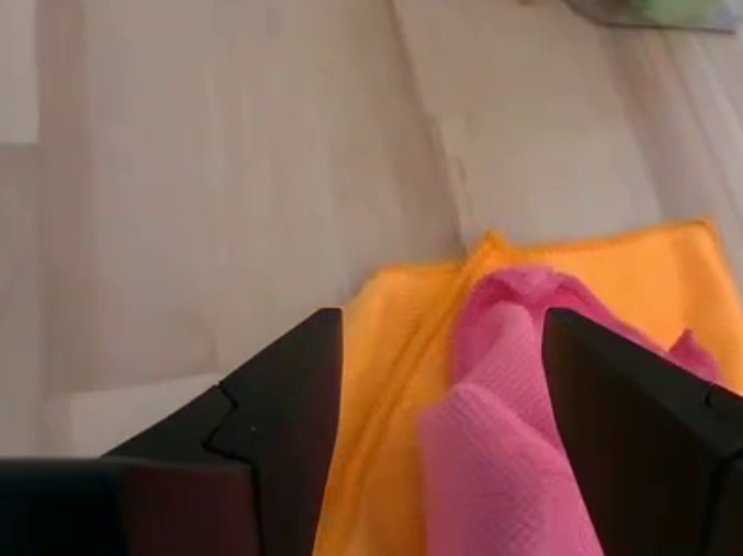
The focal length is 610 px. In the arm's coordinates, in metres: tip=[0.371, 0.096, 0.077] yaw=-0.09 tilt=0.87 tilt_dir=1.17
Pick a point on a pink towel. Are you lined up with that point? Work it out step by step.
Pink towel: at (504, 510)
Going straight down, the gripper lands at: (328, 410)
Offset right in the image: about 0.027 m
Offset up in the image: about -0.029 m
Image right, in the arm's axes = (cos(yaw), sin(yaw)) = (cos(-0.09), sin(-0.09)) = (0.996, -0.090)
Image up, in the arm's axes = (-sin(yaw), cos(yaw)) = (0.090, 0.996)
Move = offset right * image right + offset up * image up = 0.027 * (0.996, -0.090) + (-0.029) * (0.090, 0.996) = (0.024, -0.031) m
New position = tip + move = (0.371, 0.096) + (0.024, -0.031) = (0.395, 0.065) m
Distance to move = sqrt(0.024^2 + (-0.031)^2) = 0.039 m
Lined up (within 0.02 m)? 0.039 >= 0.02, so no
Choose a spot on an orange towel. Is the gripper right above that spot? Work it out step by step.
Orange towel: at (654, 271)
Going straight down, the gripper lands at: (328, 410)
Offset right in the image: about 0.139 m
Offset up in the image: about 0.066 m
Image right, in the arm's axes = (cos(yaw), sin(yaw)) = (cos(-0.09), sin(-0.09)) = (0.996, -0.090)
Image up, in the arm's axes = (-sin(yaw), cos(yaw)) = (0.090, 0.996)
Move = offset right * image right + offset up * image up = 0.139 * (0.996, -0.090) + 0.066 * (0.090, 0.996) = (0.144, 0.053) m
New position = tip + move = (0.371, 0.096) + (0.144, 0.053) = (0.515, 0.149) m
Distance to move = sqrt(0.144^2 + 0.053^2) = 0.153 m
Lined up (within 0.02 m)? 0.153 >= 0.02, so no
